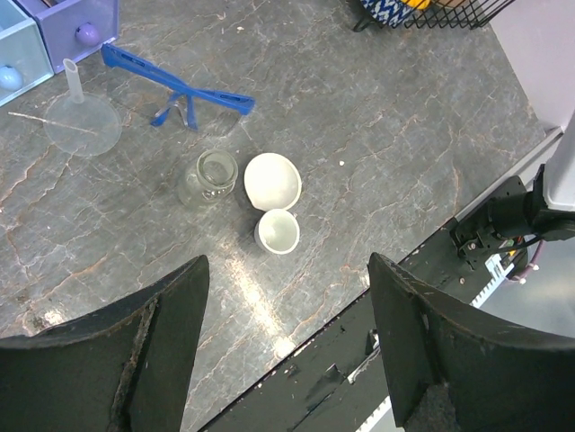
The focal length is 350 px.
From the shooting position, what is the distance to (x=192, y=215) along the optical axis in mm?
358

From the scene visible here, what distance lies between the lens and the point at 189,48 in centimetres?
38.7

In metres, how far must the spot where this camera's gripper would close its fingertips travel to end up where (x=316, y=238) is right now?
0.267

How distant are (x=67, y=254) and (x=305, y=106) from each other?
0.997 feet

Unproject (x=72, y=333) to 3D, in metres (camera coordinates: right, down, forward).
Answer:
(-0.045, 0.023, 0.070)

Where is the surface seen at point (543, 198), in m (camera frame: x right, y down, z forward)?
(0.309, -0.023, 0.429)

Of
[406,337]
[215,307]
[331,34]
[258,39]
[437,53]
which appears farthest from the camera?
[437,53]

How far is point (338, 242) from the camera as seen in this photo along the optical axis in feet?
1.399

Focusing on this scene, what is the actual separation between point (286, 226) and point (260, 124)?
5.04 inches

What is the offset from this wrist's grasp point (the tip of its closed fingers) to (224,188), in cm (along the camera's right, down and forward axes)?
(-5.5, -4.3, 14.6)

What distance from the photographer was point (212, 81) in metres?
0.392

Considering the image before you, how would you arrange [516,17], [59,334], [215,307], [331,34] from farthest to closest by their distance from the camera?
[516,17], [331,34], [215,307], [59,334]

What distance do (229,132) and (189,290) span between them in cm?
29.8

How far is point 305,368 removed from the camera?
14.96 inches

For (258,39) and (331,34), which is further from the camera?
(331,34)

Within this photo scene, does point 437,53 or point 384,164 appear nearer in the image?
point 384,164

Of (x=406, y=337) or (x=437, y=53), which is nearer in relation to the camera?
(x=406, y=337)

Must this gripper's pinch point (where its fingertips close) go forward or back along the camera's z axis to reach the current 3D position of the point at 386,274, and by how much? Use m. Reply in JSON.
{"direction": "back", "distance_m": 0.029}

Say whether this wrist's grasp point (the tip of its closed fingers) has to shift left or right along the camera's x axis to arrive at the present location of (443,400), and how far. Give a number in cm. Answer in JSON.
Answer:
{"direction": "right", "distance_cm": 3.5}

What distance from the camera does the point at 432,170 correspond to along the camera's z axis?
0.517 m

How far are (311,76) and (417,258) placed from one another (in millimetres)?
279

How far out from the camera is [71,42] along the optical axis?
12.06 inches

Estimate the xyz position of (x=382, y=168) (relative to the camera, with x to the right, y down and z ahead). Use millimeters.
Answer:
(122, -66, 476)

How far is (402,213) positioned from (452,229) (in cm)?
9.0

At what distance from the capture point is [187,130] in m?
0.371

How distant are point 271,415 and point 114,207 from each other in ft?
0.845

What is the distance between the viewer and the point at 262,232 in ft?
1.180
